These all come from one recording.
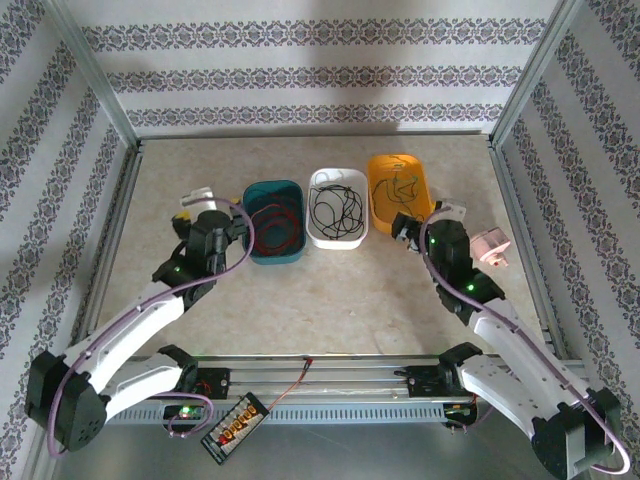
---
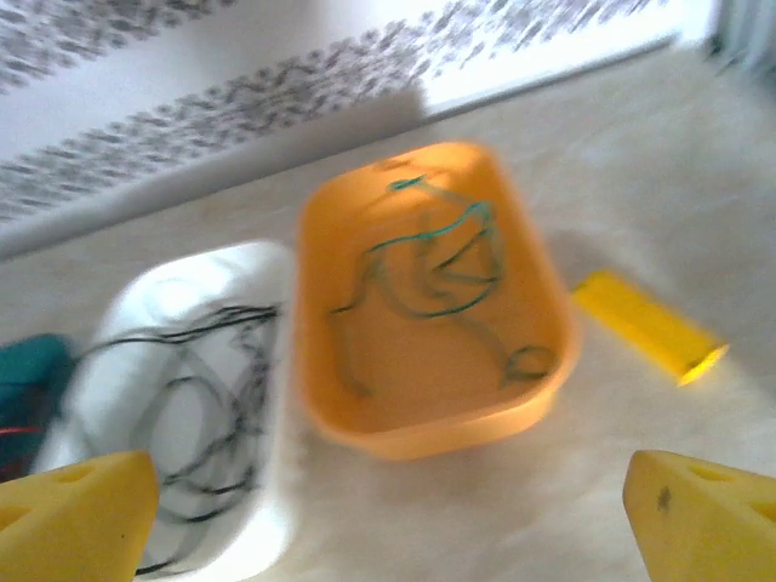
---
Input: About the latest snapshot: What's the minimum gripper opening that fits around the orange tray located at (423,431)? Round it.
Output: 7 inches.
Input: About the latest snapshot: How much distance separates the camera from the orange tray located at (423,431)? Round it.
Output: 10 inches.
